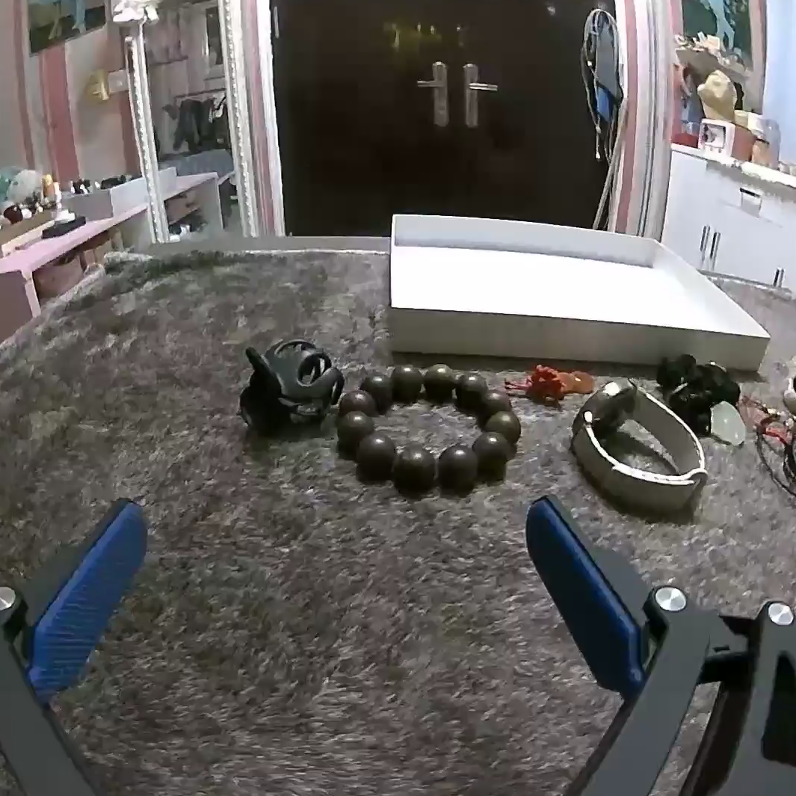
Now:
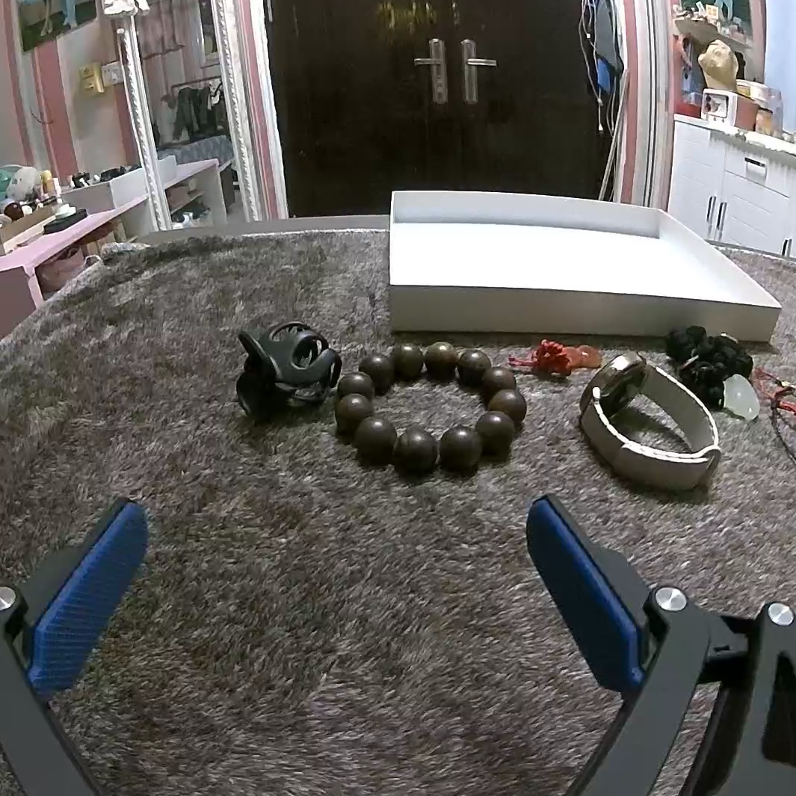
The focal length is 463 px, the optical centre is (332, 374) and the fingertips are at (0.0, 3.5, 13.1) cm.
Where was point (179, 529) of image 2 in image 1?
[183, 536]
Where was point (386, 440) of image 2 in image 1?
[386, 457]
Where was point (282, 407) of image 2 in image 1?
[284, 422]
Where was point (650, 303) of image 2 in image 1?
[643, 331]
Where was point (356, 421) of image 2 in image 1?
[358, 438]
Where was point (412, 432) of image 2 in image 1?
[412, 450]
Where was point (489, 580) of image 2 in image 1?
[485, 591]
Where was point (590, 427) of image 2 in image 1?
[581, 450]
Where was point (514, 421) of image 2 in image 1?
[509, 442]
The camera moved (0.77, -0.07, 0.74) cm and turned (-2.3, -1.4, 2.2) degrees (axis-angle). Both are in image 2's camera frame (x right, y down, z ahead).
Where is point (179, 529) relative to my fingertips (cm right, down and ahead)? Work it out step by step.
In image 1: (183, 536)
Lens distortion: significant, but it mostly cancels in the depth
With the camera's turn undone = (183, 536) rotated by (2.3, 1.4, -2.2) degrees = (203, 520)
Parallax in x = 203 − 179 = 24 px
Pixels from centre = 203 − 332 = -129 px
Depth = (focal length × move right − pixels from centre × move ahead) / parallax = (463 × 0.77 − (-129) × 0.74) / 24 = (356.51 − (-95.46)) / 24 = 451.97 / 24 = 18.8 cm
Right of the camera ≈ -6.7 cm
Down from the camera ≈ 6.9 cm
From the fingertips = (right, down, depth) − fingertips = (-6.7, 6.9, 18.8) − (0.0, 3.5, 13.1) = (-6.7, 3.4, 5.7) cm
Is that point where the fingertips would close? no
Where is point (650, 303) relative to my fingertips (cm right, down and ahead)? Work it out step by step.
In image 1: (643, 331)
Lens distortion: too large to triangulate
Depth ≈ 25.8 cm
Right of the camera ≈ 21.6 cm
Down from the camera ≈ -4.8 cm
From the fingertips = (right, down, depth) − fingertips = (21.6, -4.8, 25.8) − (0.0, 3.5, 13.1) = (21.6, -8.3, 12.7) cm
Is that point where the fingertips would close? no
